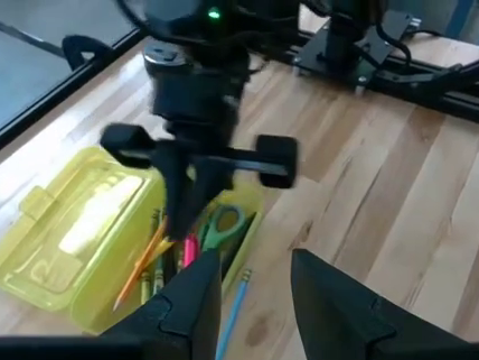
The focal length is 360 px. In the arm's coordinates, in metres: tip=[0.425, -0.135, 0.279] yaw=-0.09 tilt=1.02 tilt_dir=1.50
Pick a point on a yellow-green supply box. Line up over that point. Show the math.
Yellow-green supply box: pixel (64, 256)
Where the gripper would land: below the picture
Offset right in the picture ≈ -0.217 m
Offset up in the picture ≈ 0.167 m
Picture right, in the arm's axes = (cos(yaw), sin(yaw)) = (cos(-0.09), sin(-0.09)) = (0.996, -0.090)
Picture up, in the arm's axes = (-sin(yaw), cos(yaw)) = (0.090, 0.996)
Move = offset right · picture right + offset up · picture up = -0.217 · (0.996, -0.090) + 0.167 · (0.090, 0.996) = (-0.201, 0.186) m
Goal = tip + move = (0.425, -0.135) + (-0.201, 0.186) = (0.224, 0.051) m
Length of the move = √((-0.201)² + 0.186²) = 0.274 m
Lined up before the move (within 0.02 m)? 0.274 ≥ 0.02, so no
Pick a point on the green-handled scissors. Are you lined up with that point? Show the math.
Green-handled scissors: pixel (214, 234)
Where the gripper would land: below the picture
Offset right in the picture ≈ -0.036 m
Offset up in the picture ≈ 0.184 m
Picture right, in the arm's axes = (cos(yaw), sin(yaw)) = (cos(-0.09), sin(-0.09)) = (0.996, -0.090)
Picture up, in the arm's axes = (-sin(yaw), cos(yaw)) = (0.090, 0.996)
Move = offset right · picture right + offset up · picture up = -0.036 · (0.996, -0.090) + 0.184 · (0.090, 0.996) = (-0.019, 0.187) m
Goal = tip + move = (0.425, -0.135) + (-0.019, 0.187) = (0.406, 0.052) m
Length of the move = √((-0.019)² + 0.187²) = 0.188 m
Lined up (within 0.02 m)? 0.188 ≥ 0.02, so no
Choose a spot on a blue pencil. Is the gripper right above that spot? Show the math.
Blue pencil: pixel (238, 301)
Where the gripper would land: below the picture
Offset right in the picture ≈ -0.008 m
Offset up in the picture ≈ 0.104 m
Picture right, in the arm's axes = (cos(yaw), sin(yaw)) = (cos(-0.09), sin(-0.09)) = (0.996, -0.090)
Picture up, in the arm's axes = (-sin(yaw), cos(yaw)) = (0.090, 0.996)
Move = offset right · picture right + offset up · picture up = -0.008 · (0.996, -0.090) + 0.104 · (0.090, 0.996) = (0.001, 0.104) m
Goal = tip + move = (0.425, -0.135) + (0.001, 0.104) = (0.426, -0.031) m
Length of the move = √(0.001² + 0.104²) = 0.104 m
Lined up (within 0.02 m)? 0.104 ≥ 0.02, so no
